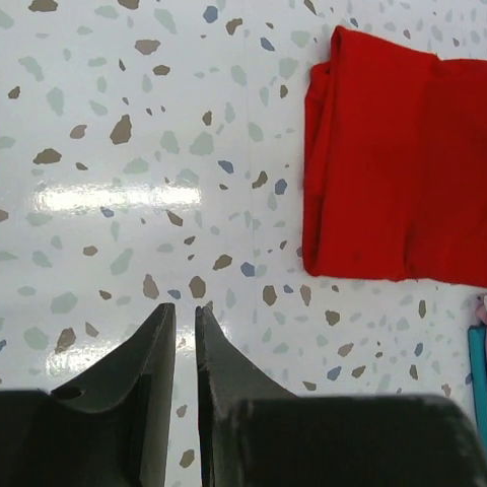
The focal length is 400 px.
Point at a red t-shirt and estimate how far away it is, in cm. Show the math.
Location: (402, 171)
Edge pixels: (413, 278), (416, 51)
Size in the image = √((416 − 413)² + (278 − 51)²) = 227 px
Actual size ≈ 23.7 cm
Depth = focal length × actual size / size in the image = 400 × 23.7 / 227 = 41.8 cm
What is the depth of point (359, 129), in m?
0.378
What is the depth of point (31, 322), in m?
0.281
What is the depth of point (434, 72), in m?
0.413
